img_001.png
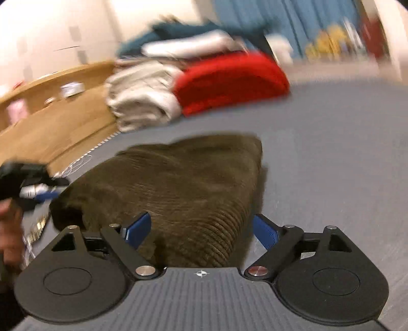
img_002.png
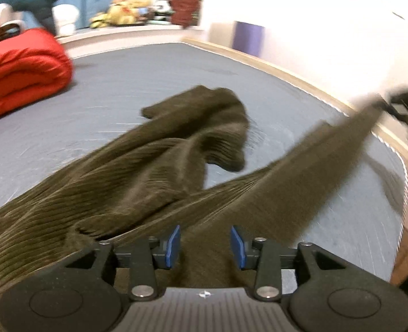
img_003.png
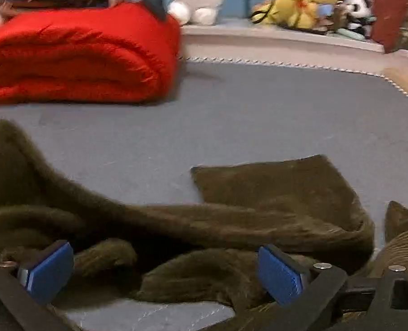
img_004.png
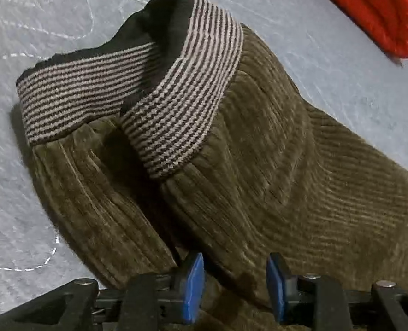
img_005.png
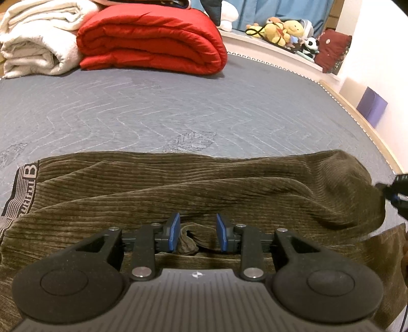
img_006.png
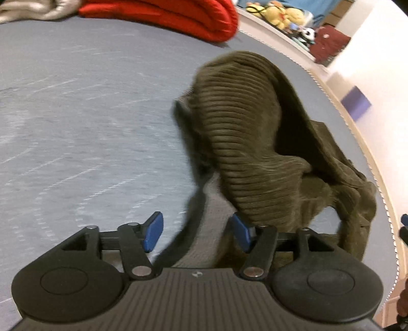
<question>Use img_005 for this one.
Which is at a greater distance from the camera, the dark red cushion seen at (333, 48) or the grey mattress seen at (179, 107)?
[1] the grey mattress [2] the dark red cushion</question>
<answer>[2] the dark red cushion</answer>
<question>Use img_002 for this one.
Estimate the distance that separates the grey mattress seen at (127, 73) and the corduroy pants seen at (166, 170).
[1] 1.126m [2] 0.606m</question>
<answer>[2] 0.606m</answer>
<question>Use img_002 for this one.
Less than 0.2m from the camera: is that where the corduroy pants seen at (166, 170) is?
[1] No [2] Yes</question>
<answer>[1] No</answer>
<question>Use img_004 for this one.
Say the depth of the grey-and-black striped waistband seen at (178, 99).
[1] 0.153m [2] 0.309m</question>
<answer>[1] 0.153m</answer>
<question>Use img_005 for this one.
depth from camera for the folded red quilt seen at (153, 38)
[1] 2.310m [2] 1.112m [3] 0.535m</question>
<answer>[3] 0.535m</answer>
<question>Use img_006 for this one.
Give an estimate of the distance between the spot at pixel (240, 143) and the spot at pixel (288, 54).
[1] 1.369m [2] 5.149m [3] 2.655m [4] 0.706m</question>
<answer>[1] 1.369m</answer>
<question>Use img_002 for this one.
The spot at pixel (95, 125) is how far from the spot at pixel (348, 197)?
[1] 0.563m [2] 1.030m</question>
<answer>[1] 0.563m</answer>
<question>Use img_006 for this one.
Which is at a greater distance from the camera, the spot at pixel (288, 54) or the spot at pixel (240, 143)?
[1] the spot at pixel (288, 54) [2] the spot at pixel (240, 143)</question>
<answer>[1] the spot at pixel (288, 54)</answer>
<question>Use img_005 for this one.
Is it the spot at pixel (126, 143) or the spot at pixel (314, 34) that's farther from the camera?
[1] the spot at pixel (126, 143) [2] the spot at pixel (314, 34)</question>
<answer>[2] the spot at pixel (314, 34)</answer>
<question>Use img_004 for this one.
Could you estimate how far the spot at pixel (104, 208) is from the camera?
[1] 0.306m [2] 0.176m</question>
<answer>[2] 0.176m</answer>
